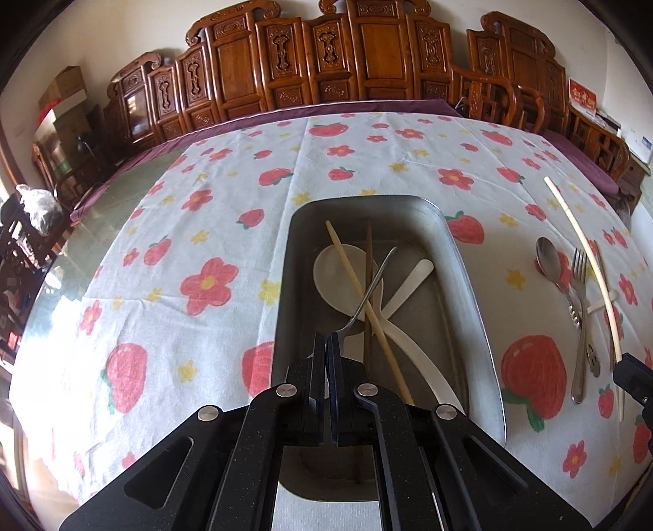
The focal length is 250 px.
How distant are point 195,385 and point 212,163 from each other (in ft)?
1.374

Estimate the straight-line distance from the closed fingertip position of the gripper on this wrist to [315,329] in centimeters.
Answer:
6.2

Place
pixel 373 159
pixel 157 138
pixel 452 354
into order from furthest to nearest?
pixel 157 138, pixel 373 159, pixel 452 354

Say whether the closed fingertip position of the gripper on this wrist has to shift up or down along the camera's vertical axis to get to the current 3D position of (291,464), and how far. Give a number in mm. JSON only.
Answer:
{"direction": "down", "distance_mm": 80}

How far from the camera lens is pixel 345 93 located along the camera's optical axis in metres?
0.937

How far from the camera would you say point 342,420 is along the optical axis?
0.069 meters

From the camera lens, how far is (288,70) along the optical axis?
2.844ft

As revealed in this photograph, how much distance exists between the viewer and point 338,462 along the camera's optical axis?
0.133 metres

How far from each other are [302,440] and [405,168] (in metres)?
0.351

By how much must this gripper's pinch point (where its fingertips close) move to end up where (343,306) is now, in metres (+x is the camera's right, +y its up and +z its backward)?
(0.013, 0.014, -0.050)

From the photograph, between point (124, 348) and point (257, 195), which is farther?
point (257, 195)

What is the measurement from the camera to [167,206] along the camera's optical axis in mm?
354

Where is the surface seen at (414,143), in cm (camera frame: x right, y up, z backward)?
(15.2, 23.2, -37.3)

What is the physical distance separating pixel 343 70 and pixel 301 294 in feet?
3.844

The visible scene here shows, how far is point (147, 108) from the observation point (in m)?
0.944

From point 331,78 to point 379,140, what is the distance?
84.6cm

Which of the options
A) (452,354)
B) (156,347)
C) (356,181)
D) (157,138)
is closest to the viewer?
(452,354)

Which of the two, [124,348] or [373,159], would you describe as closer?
[124,348]

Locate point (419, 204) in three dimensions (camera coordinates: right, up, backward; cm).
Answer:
(7.8, 6.2, -19.5)

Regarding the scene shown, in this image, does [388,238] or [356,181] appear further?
[356,181]

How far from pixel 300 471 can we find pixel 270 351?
9.5 cm

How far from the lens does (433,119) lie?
0.458 metres

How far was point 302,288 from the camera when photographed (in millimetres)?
198

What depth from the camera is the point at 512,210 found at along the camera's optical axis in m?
0.253

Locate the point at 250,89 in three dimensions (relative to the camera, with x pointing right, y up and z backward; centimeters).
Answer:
(-37.1, 92.1, -93.4)

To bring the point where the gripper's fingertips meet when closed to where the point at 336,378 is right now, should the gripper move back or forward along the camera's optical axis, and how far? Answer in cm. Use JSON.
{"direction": "back", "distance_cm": 4.3}

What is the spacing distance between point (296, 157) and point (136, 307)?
0.323m
